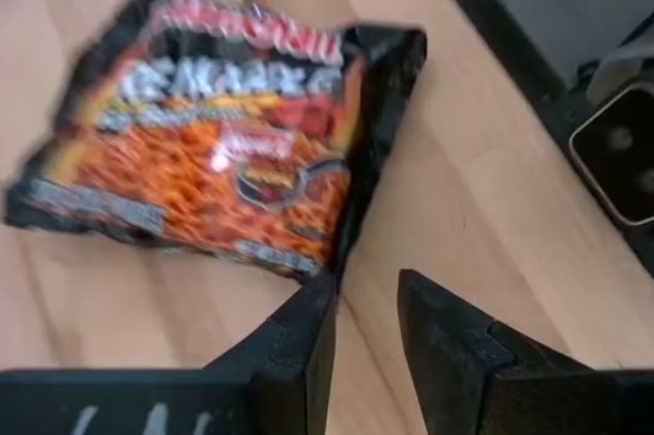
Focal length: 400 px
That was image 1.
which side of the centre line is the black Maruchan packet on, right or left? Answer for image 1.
Left

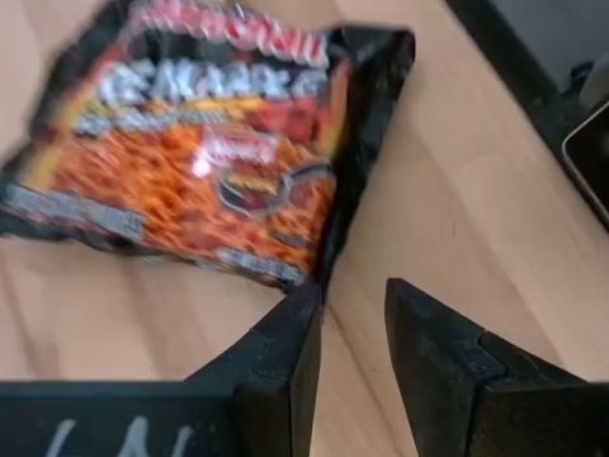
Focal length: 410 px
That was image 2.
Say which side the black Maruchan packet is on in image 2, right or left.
Left

